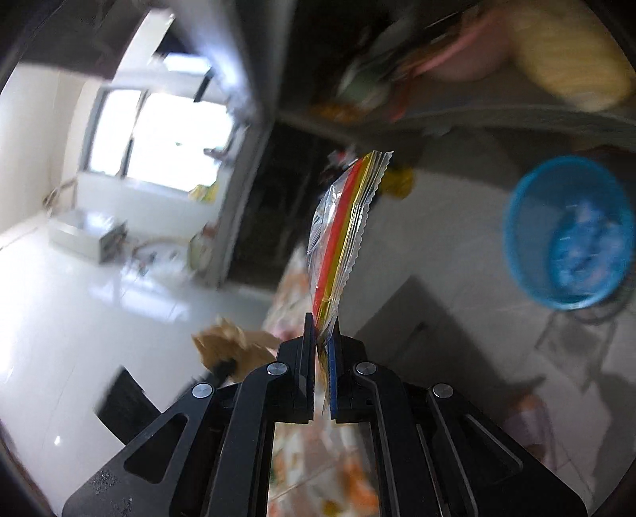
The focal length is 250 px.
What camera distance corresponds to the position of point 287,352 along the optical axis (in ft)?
0.301

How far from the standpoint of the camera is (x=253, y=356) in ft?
0.673

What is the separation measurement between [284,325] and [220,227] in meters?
0.861

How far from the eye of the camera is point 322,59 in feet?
2.394

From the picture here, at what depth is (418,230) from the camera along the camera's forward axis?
885 millimetres

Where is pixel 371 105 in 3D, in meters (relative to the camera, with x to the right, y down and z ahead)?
(0.141, -0.467, 0.615)

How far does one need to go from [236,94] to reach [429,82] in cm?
45.2

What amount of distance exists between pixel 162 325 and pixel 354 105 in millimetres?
1183

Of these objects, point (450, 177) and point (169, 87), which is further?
point (169, 87)

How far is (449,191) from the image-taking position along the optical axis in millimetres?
760

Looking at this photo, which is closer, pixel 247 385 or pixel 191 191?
pixel 247 385

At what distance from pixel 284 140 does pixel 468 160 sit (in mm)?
1003

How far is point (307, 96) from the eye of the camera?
0.802 meters

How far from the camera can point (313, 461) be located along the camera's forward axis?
0.715ft

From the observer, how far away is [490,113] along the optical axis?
10.71 inches

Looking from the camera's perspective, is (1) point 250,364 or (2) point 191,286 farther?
(2) point 191,286

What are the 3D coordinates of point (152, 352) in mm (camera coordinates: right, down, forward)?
(-676, 351, 740)

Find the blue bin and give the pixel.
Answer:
(568, 234)
